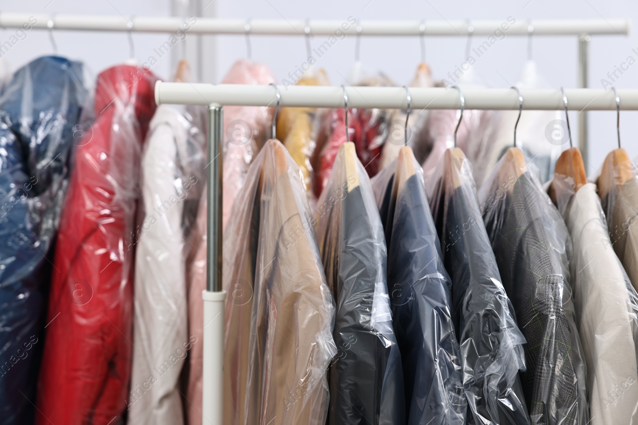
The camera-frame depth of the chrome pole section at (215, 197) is 754 millimeters.
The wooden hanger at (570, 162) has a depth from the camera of 802 millimeters.
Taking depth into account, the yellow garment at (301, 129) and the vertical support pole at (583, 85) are 486 millimeters apart.
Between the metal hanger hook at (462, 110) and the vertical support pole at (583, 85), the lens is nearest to the metal hanger hook.
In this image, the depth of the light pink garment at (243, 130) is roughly 1029 millimeters.
